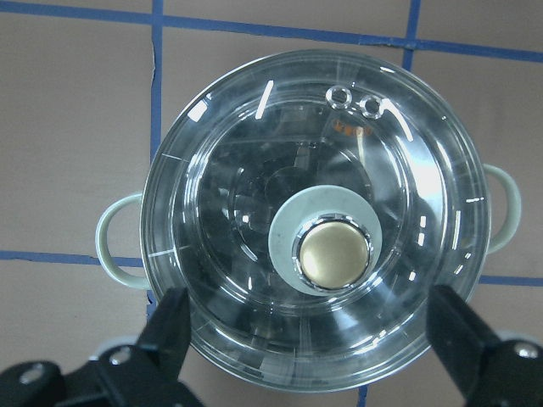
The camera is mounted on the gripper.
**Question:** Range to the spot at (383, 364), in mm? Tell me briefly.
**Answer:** The depth is 282 mm.

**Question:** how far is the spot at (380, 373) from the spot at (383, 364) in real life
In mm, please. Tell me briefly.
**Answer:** That's roughly 7 mm.

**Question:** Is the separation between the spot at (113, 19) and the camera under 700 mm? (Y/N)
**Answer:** Y.

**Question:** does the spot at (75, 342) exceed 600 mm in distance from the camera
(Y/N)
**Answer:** N.

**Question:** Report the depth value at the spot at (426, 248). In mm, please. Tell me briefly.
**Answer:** I'd say 298 mm.

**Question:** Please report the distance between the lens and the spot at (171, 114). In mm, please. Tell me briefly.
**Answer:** Roughly 380 mm.

